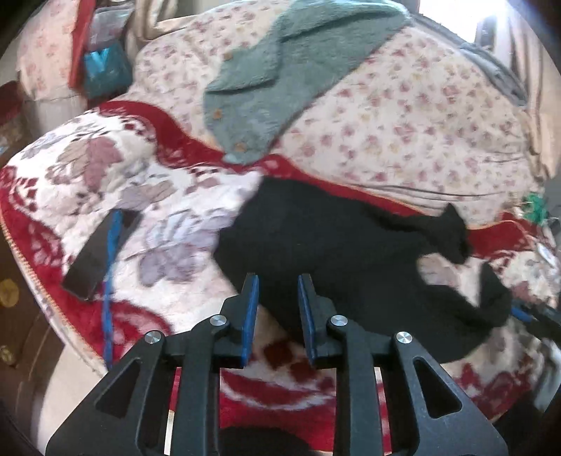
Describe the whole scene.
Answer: A black piece of clothing lies spread out on a red and white floral cover, with a dark phone-like device on a blue strap to its left. Behind it, a grey-green cloth is draped over pale fabric with a pink floral pattern. Dark gripper fingers reach in from the bottom of the view.
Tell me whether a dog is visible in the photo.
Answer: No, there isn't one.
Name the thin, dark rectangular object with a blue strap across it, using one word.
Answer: Phone
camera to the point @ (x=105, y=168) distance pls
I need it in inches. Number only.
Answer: 12.3
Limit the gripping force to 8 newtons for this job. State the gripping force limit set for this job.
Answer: 8 newtons
